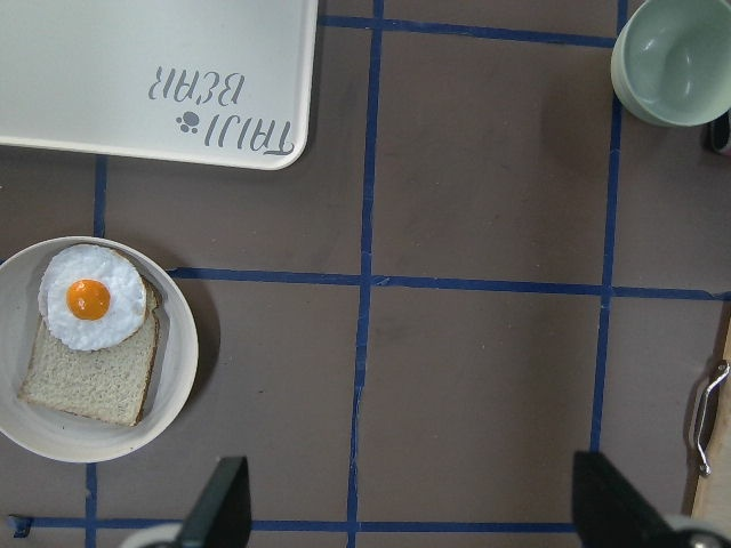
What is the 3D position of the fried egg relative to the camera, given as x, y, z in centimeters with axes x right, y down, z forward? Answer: (-23.5, 1.9, 45.4)
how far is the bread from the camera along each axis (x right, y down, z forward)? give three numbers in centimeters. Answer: (-23.5, 9.7, 47.2)
